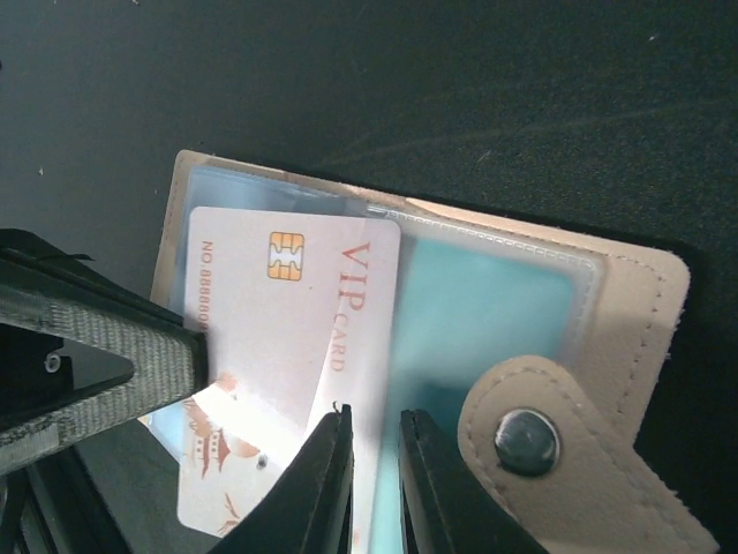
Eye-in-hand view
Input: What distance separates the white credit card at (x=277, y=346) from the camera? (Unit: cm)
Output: around 11.7 cm
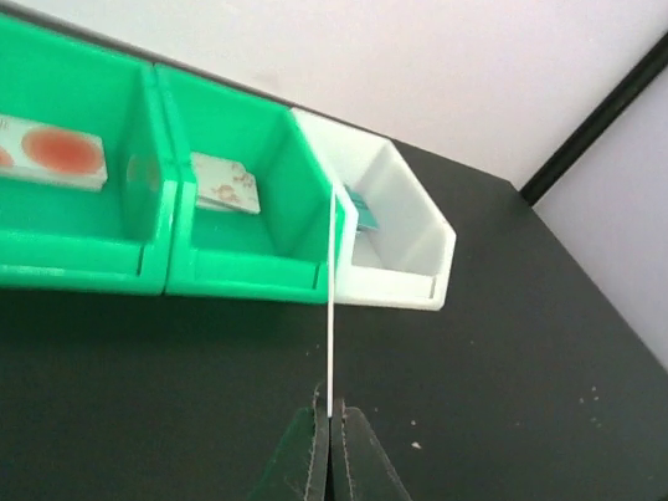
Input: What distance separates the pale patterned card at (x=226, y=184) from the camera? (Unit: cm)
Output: around 41.3 cm
